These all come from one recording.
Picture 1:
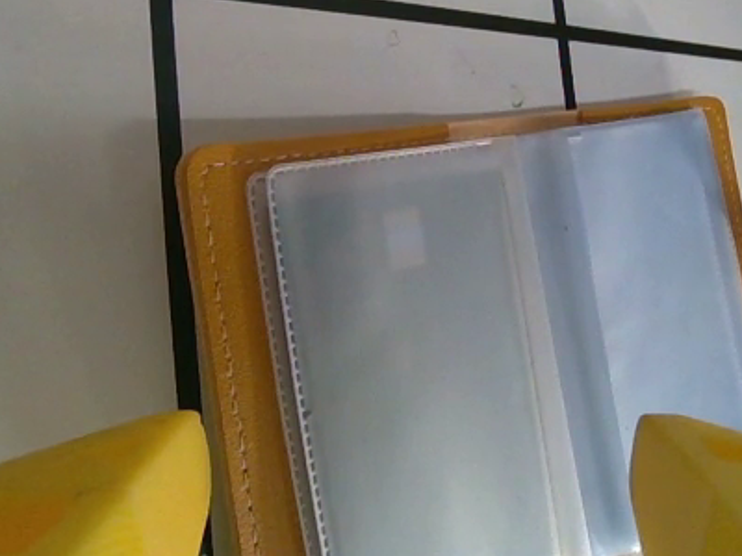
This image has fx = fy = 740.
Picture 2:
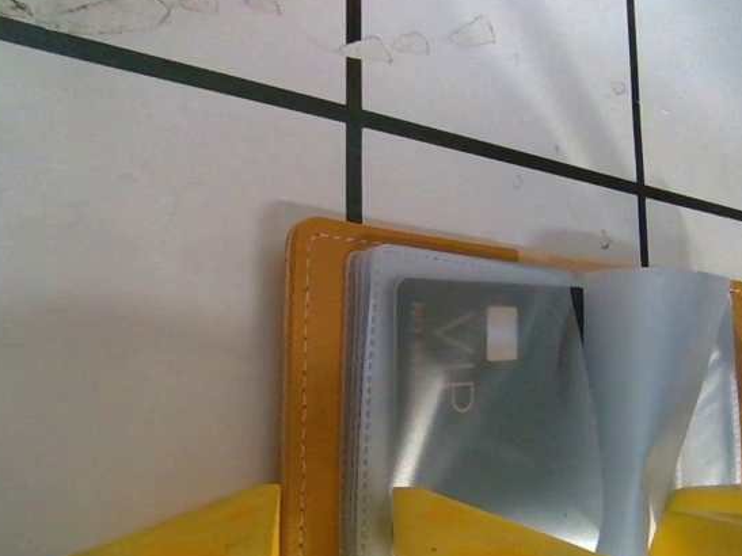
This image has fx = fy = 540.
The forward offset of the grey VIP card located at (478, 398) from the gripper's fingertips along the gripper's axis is 1.1 inches.
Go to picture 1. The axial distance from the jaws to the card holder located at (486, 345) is 1.8 inches.
